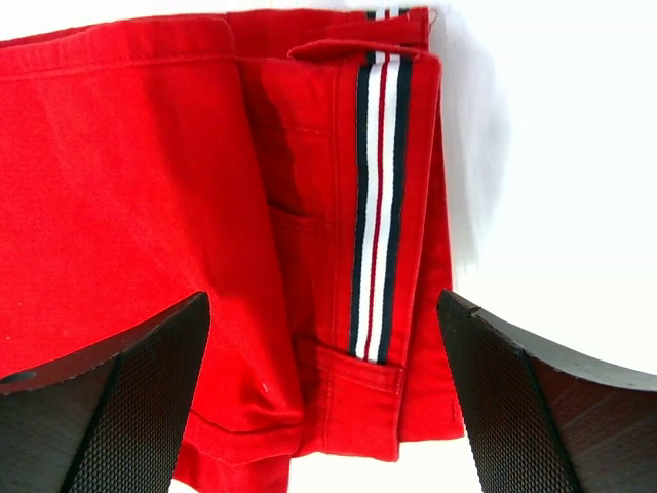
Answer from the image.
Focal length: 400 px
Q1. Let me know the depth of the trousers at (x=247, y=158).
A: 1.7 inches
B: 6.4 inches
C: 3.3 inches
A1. B

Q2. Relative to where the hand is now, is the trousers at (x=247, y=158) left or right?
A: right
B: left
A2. B

